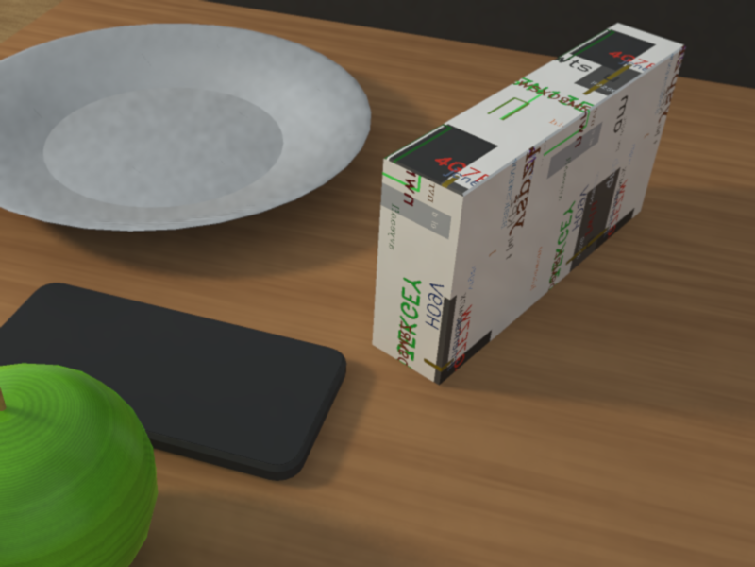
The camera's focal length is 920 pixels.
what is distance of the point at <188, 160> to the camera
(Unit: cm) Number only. 49.8
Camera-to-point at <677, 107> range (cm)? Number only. 58.4
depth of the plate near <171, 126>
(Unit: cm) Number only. 52.6
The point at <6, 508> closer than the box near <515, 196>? Yes.
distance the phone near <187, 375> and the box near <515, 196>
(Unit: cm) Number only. 14.7
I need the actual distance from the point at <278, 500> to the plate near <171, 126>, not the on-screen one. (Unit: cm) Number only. 27.1
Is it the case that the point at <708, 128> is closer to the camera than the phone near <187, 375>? No.
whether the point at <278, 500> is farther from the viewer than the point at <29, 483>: Yes.
